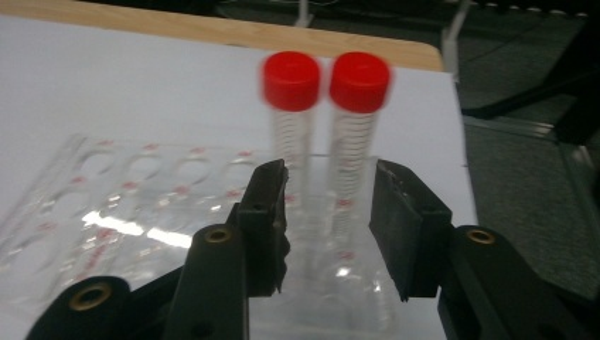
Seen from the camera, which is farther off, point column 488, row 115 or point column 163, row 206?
Point column 488, row 115.
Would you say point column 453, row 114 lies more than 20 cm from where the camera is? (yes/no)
Yes.
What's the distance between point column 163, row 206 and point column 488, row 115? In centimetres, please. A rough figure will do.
About 128 cm.
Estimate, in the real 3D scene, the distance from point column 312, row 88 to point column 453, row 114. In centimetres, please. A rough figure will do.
About 22 cm.
